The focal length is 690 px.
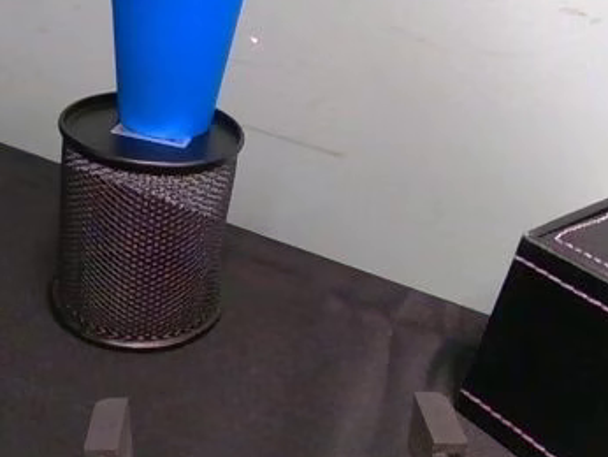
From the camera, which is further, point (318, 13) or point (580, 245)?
point (318, 13)

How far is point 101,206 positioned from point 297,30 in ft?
1.328

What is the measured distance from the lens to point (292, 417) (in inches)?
12.05

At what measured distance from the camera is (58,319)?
0.328 metres

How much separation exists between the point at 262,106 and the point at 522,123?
0.242 m

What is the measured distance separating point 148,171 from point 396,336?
16.4cm

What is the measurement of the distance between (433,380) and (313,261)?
0.105 meters

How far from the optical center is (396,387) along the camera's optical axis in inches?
13.19

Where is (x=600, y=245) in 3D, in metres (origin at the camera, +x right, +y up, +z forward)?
(0.118, -0.006, 0.294)

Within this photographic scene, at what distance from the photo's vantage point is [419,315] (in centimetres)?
38.8

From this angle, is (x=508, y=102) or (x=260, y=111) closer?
(x=508, y=102)

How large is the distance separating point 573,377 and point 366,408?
0.087 m

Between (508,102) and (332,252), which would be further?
(332,252)

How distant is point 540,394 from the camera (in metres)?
0.302

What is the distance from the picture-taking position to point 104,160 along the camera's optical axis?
27.3 centimetres

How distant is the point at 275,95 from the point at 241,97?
37mm

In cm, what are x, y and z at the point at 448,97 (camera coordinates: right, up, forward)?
(12.6, 11.5, 62.1)

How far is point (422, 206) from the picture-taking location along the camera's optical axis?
67.5 cm

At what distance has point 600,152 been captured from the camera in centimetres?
59.8

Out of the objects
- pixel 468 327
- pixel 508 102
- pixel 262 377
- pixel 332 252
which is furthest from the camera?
pixel 332 252

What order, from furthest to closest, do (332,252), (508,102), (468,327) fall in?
(332,252), (508,102), (468,327)

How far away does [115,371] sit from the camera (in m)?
0.307

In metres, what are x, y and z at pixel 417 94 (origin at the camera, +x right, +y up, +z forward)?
(0.100, 0.121, 0.629)
